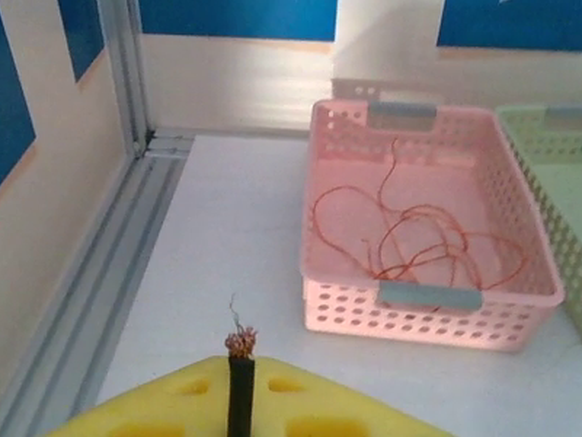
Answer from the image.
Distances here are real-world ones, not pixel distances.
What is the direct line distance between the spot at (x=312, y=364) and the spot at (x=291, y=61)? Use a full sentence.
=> Going straight from the spot at (x=312, y=364) to the spot at (x=291, y=61) covers 398 mm.
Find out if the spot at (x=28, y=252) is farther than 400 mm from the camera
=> yes
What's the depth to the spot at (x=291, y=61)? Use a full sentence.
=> The z-distance from the camera to the spot at (x=291, y=61) is 735 mm.
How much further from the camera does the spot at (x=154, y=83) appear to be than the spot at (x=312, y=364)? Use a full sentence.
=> Behind the spot at (x=312, y=364), at a greater camera distance, sits the spot at (x=154, y=83), by 257 mm.
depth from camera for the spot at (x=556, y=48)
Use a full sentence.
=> The distance between the lens and the spot at (x=556, y=48) is 700 mm.
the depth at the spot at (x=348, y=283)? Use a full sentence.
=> The camera sees the spot at (x=348, y=283) at a depth of 476 mm.
